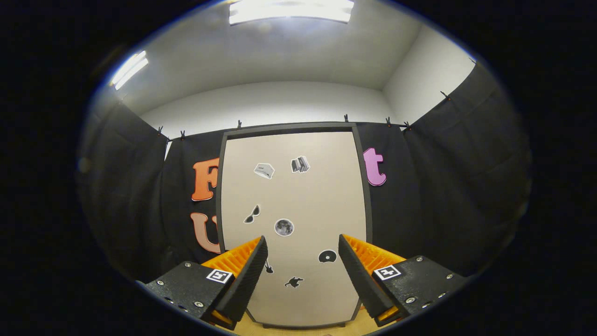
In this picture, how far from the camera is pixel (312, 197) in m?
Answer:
0.359 metres
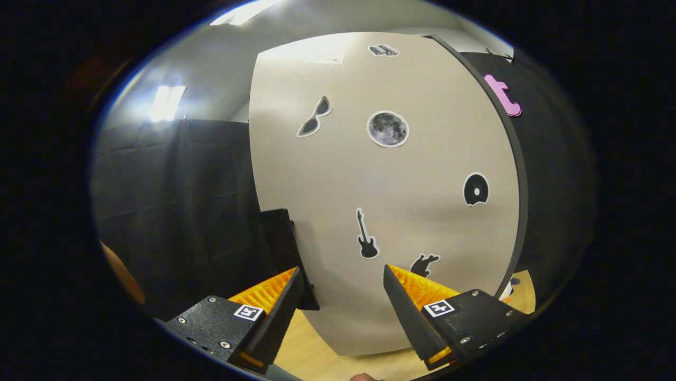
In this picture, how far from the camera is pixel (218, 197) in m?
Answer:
0.818 metres
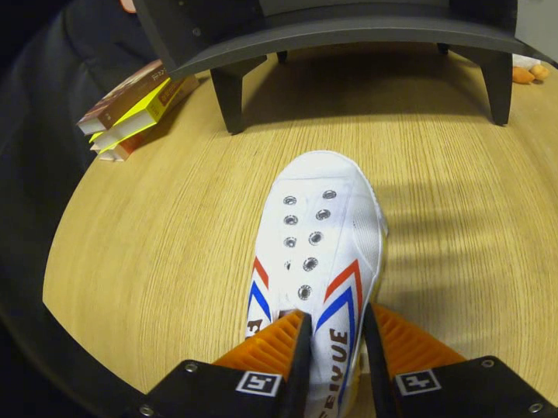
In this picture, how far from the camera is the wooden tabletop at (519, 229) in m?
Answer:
0.137 metres
